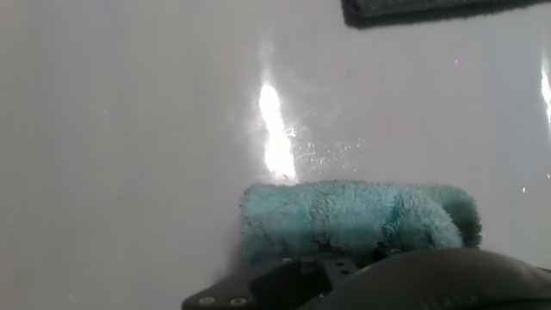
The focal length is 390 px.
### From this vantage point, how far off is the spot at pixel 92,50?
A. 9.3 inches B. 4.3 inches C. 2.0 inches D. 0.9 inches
A

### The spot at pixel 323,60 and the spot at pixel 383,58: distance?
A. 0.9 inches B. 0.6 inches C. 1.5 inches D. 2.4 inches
C

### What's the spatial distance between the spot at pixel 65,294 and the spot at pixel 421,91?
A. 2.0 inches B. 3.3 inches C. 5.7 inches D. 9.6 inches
D

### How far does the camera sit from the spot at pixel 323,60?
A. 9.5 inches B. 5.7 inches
A

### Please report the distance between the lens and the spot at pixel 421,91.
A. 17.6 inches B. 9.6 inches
B

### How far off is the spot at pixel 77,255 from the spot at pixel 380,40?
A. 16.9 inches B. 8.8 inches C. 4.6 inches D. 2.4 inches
B

